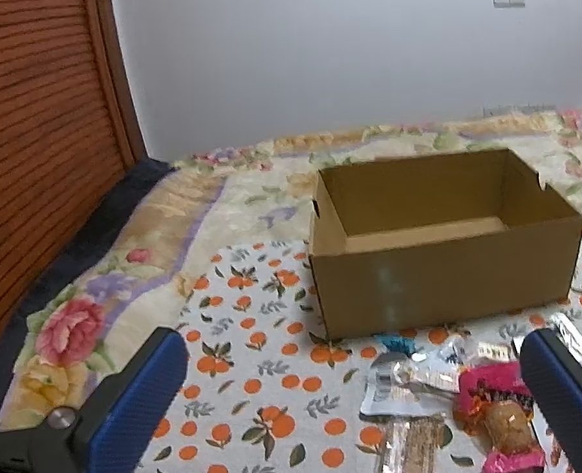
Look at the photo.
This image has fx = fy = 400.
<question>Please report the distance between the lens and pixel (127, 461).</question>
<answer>8.1 centimeters</answer>
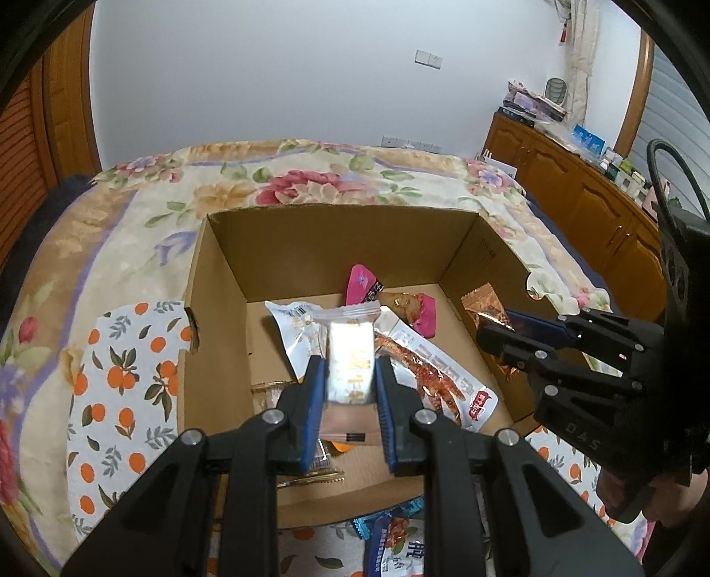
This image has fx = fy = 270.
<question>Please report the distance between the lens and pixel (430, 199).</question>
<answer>63.7 centimeters</answer>
